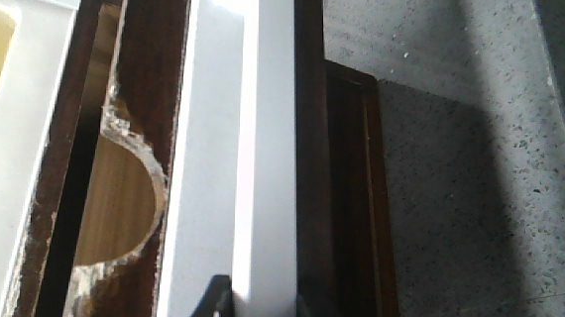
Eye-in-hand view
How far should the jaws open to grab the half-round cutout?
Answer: 1.8 centimetres.
